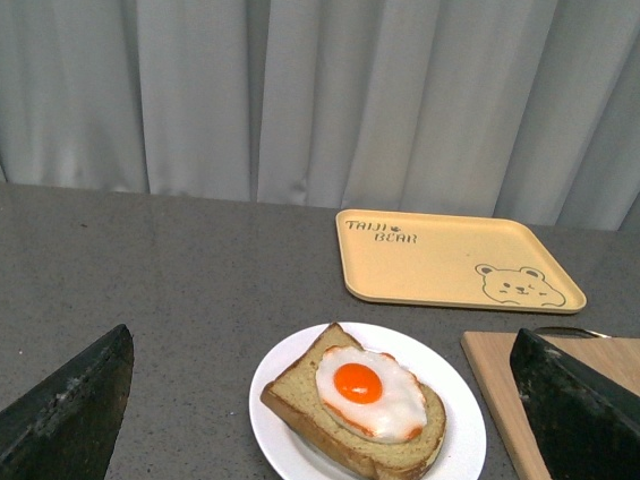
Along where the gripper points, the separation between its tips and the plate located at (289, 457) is 14.4 centimeters.
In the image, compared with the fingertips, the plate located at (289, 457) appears lower.
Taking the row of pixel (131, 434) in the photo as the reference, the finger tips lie above it.
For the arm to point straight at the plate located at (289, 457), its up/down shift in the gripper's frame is 23.8 centimeters down.
